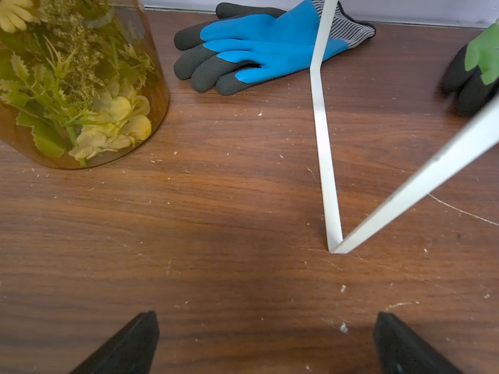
Fingertips: closer than 80 centimetres to the green glove at (x=493, y=61)? True or false? True
What's the camera depth reading for the blue glove at (x=263, y=43) in cm? No need to be exact. Reply in plain English. The blue glove at (x=263, y=43) sits about 25 centimetres away.
